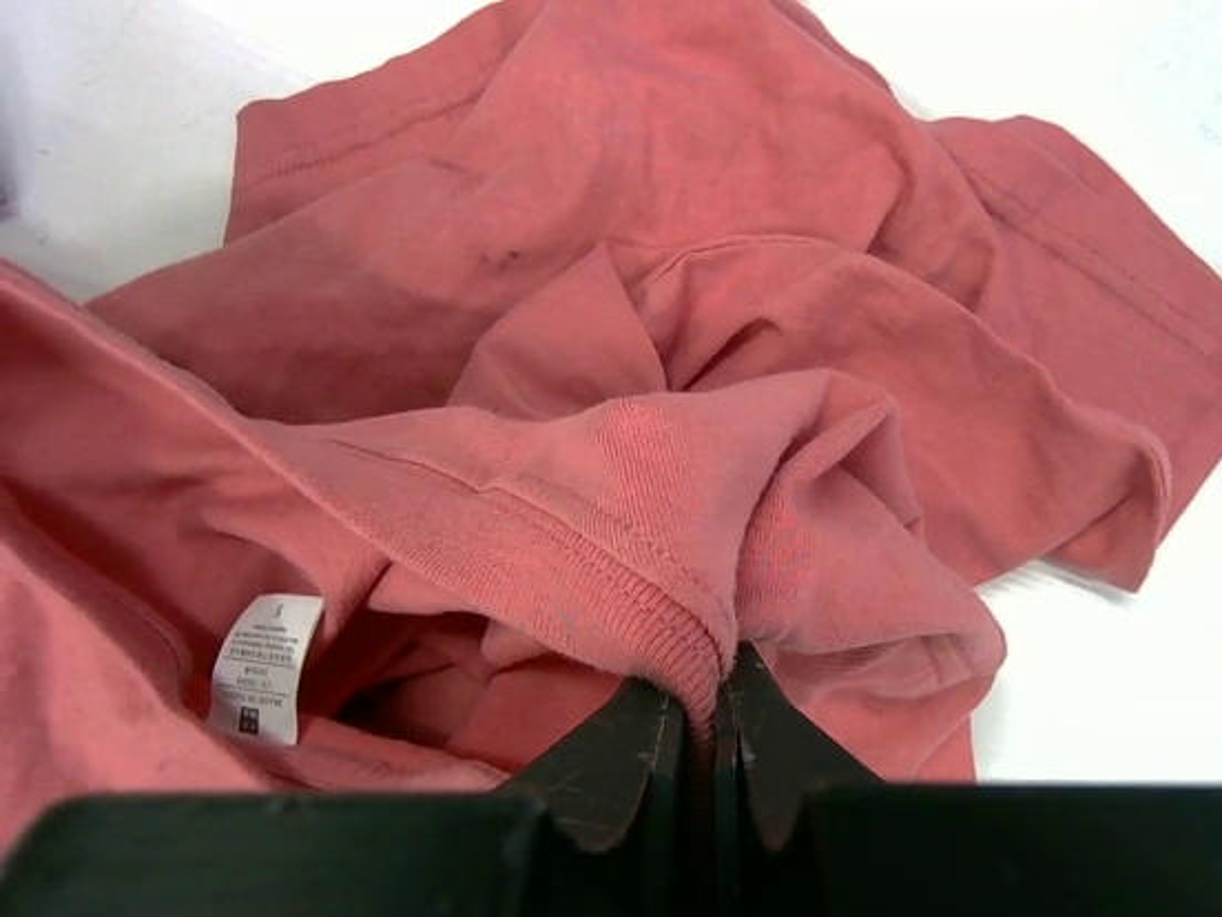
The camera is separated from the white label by 18.4 cm.
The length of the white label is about 3.1 cm.
